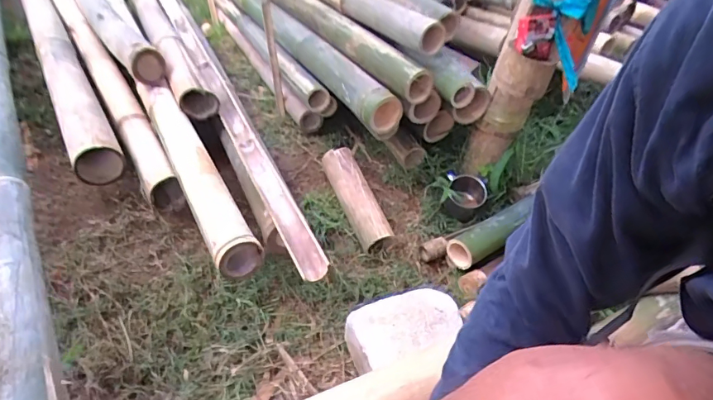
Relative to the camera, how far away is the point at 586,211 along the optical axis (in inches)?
12.41

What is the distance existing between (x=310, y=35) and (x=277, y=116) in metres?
0.217

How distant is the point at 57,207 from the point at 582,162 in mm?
895

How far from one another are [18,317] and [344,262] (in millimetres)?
512

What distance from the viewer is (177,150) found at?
79.8cm

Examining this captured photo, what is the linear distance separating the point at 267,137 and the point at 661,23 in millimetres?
918

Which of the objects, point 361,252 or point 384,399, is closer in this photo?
point 384,399

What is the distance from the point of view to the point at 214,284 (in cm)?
79.8

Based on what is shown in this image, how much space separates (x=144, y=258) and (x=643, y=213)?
0.768 metres

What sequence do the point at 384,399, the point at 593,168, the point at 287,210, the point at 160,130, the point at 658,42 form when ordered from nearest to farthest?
the point at 658,42 < the point at 593,168 < the point at 384,399 < the point at 287,210 < the point at 160,130

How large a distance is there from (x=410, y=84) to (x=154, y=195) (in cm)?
47.4

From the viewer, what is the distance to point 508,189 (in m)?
1.013

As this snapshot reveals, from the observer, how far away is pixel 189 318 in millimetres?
750

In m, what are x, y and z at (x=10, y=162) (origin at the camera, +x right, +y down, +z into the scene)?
(-0.546, -0.059, 0.736)

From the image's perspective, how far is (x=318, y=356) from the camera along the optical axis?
2.484ft

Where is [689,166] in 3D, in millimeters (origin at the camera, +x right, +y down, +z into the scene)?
(166, -17, 232)

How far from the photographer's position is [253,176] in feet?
2.653

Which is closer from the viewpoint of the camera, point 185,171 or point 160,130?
point 185,171

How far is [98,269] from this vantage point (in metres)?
0.778

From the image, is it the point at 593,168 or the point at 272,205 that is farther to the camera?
the point at 272,205

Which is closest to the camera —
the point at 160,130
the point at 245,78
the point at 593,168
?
the point at 593,168

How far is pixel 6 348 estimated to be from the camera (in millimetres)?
483

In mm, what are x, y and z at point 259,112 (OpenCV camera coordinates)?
(-239, -215, 1147)
